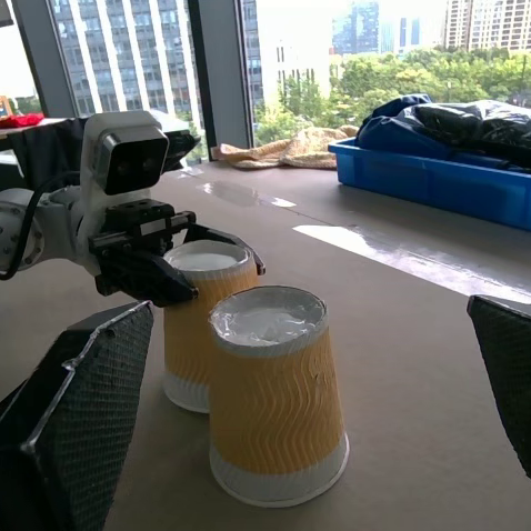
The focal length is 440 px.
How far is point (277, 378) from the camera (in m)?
0.187
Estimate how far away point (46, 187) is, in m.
0.328
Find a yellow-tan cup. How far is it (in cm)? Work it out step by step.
Position in the image: (279, 452)
Edge pixels: (279, 287), (279, 506)
Span in the image = 506 − 287 = 219 px
Real span ≈ 10.3 cm
Distance = focal length × real span / span in the image = 440 × 10.3 / 219 = 20.7 cm
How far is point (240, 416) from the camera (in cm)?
19.9
